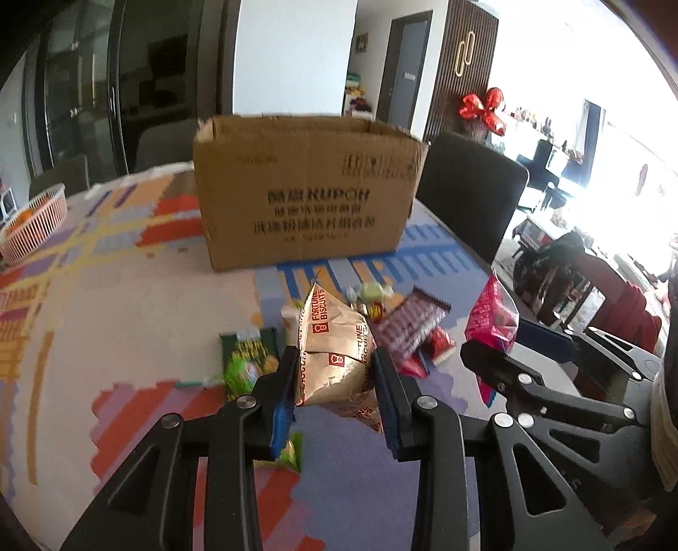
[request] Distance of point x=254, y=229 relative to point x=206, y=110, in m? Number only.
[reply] 1.482
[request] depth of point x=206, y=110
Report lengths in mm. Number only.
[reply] 1127
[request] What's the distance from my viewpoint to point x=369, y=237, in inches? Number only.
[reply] 12.0
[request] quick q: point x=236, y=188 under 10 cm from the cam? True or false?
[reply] false
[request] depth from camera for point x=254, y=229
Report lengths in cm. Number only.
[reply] 25.1
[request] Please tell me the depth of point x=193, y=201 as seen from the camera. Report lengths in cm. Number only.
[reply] 40.3
